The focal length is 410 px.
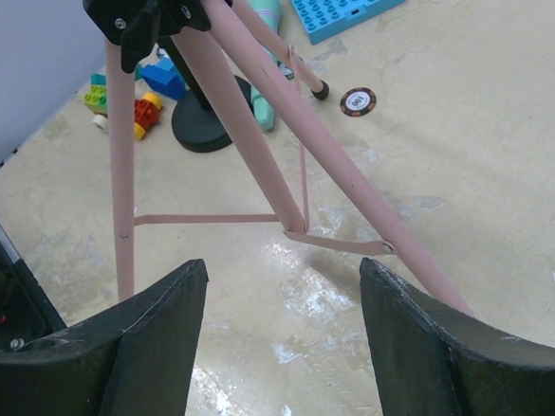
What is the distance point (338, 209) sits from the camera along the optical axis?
404 millimetres

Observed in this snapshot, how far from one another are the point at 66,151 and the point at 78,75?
0.191 meters

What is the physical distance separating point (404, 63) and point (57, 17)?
54.7cm

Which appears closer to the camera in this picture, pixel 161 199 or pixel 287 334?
pixel 287 334

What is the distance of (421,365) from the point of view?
3.27 inches

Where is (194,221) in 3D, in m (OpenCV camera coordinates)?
(-0.093, 0.015, 0.460)

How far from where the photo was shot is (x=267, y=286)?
39.1 centimetres

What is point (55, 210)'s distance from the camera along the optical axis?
1.804ft

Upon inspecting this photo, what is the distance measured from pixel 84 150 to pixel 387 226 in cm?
50.4

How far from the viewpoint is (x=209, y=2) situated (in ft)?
0.624

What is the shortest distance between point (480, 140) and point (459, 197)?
0.065 meters

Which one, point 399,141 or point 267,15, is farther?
point 267,15

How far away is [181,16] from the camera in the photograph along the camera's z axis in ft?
0.637

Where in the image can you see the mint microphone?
(261,106)

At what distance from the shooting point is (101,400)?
7.0cm

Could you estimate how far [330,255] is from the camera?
0.384 metres

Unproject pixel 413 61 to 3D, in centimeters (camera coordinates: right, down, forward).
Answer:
(15.2, -16.5, 46.2)

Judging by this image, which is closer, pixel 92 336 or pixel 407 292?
pixel 92 336
